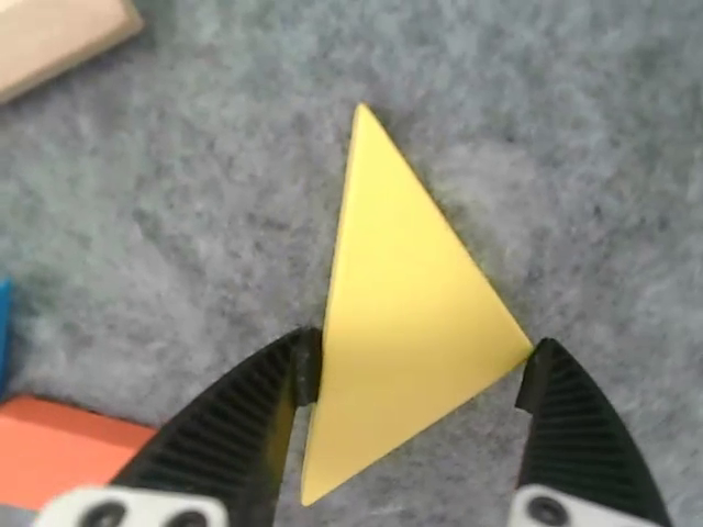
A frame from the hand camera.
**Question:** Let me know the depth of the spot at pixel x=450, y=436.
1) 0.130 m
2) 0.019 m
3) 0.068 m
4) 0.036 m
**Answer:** 1) 0.130 m

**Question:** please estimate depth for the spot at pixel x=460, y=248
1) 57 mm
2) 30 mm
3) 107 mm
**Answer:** 3) 107 mm

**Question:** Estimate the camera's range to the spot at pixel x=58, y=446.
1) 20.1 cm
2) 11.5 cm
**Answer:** 2) 11.5 cm

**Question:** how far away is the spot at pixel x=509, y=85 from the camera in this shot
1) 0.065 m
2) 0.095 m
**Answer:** 2) 0.095 m

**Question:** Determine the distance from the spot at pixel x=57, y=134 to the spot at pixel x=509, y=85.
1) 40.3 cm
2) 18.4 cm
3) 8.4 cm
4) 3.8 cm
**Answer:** 3) 8.4 cm

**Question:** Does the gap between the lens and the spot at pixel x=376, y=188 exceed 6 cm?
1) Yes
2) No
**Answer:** 1) Yes

